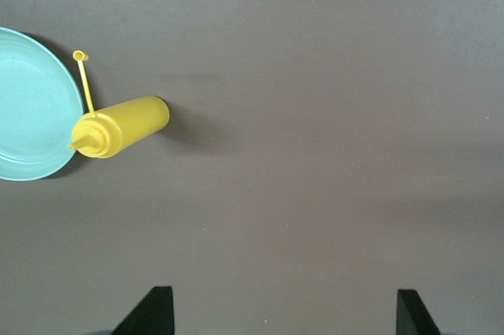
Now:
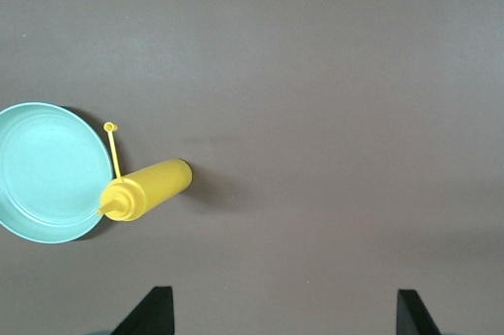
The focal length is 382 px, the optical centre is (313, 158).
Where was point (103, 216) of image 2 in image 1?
[76, 152]
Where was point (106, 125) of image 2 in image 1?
[76, 53]
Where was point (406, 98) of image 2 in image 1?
[395, 42]
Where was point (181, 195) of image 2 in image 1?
[158, 134]
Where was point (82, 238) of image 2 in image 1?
[51, 176]
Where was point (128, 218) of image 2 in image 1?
[103, 155]
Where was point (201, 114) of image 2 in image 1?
[179, 49]
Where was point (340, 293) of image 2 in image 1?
[318, 236]
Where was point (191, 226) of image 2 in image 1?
[168, 167]
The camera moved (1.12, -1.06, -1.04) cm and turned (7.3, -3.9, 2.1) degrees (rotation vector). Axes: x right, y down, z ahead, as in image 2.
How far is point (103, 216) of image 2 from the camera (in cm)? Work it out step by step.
Same point in image 1: (76, 152)
Lens distortion: small
With the camera's turn undone = (76, 152) rotated by (-7.3, 3.9, -2.1) degrees = (110, 208)
Shift in y = 208 - 216 = -8 px, too small to triangulate
Estimated depth: about 55.0 cm
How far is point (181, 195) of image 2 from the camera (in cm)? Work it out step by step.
Same point in image 1: (158, 134)
Lens distortion: small
With the camera's turn undone = (158, 134) rotated by (-7.3, 3.9, -2.1) degrees = (188, 188)
Shift in x = 188 - 181 = 7 px, too small to triangulate
Estimated depth: about 53.7 cm
